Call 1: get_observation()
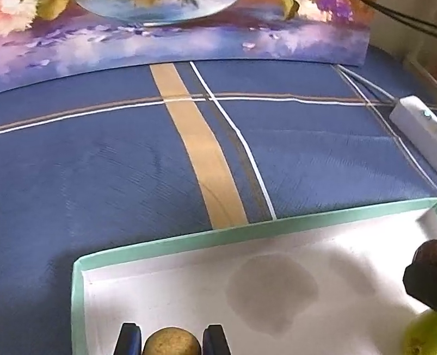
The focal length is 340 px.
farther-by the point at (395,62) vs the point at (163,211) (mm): 285
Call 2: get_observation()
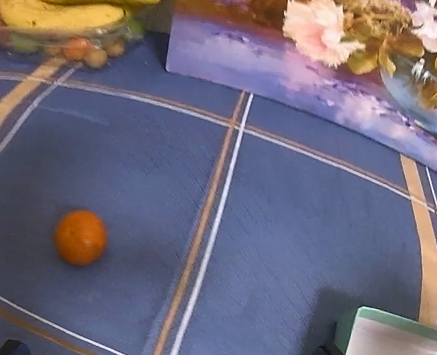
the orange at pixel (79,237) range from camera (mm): 193
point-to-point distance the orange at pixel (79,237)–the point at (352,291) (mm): 202
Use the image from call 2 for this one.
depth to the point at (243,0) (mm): 308
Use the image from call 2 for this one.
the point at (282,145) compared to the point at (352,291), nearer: point at (352,291)
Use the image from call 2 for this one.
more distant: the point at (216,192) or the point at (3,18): point at (3,18)
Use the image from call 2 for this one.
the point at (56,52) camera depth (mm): 356
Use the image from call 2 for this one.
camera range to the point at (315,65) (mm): 334
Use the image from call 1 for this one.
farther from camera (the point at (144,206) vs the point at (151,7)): point at (151,7)
